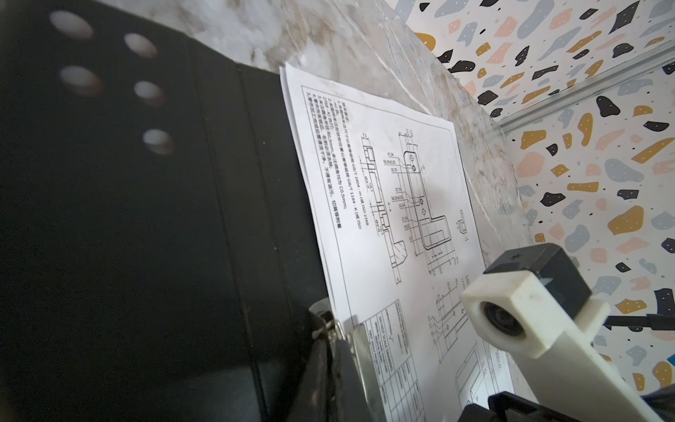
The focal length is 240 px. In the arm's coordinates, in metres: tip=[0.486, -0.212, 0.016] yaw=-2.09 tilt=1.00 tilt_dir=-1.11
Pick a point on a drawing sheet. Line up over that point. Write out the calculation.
Drawing sheet: at (383, 172)
Going straight down, the gripper lands at: (321, 356)
Offset right in the picture: about 0.052 m
Offset up in the picture: about 0.099 m
Picture right, in the arm's axes = (cos(yaw), sin(yaw)) = (cos(-2.09), sin(-2.09)) = (-0.496, -0.868)
Picture up, in the arm's axes = (-sin(yaw), cos(yaw)) = (0.868, -0.496)
Move = offset right * picture right + offset up * picture up = 0.052 * (-0.496, -0.868) + 0.099 * (0.868, -0.496) = (0.060, -0.094) m
Target = tip + move = (0.486, -0.212) + (0.060, -0.094) = (0.546, -0.306) m
Length of the move = sqrt(0.060^2 + (-0.094)^2) = 0.112 m
Lined up to begin with (within 0.02 m)? 0.112 >= 0.02, so no
